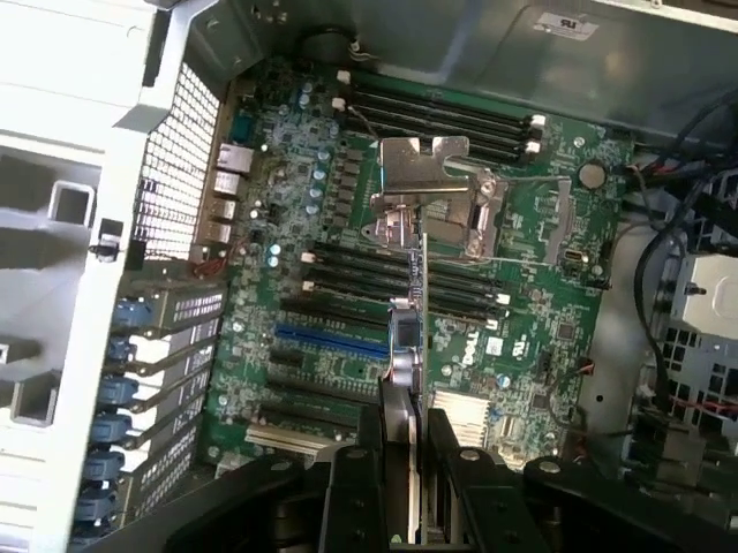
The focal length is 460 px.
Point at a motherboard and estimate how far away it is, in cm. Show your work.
Location: (303, 351)
Edges: (228, 258), (597, 309)
Apparent size = √((597 - 228)² + (309 - 258)²) = 373 px
True size ≈ 28.6 cm
Distance from the camera = focal length × true size / apparent size = 460 × 28.6 / 373 = 35.3 cm
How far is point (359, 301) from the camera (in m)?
0.35
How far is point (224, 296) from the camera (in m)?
0.34
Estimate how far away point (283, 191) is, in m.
0.35
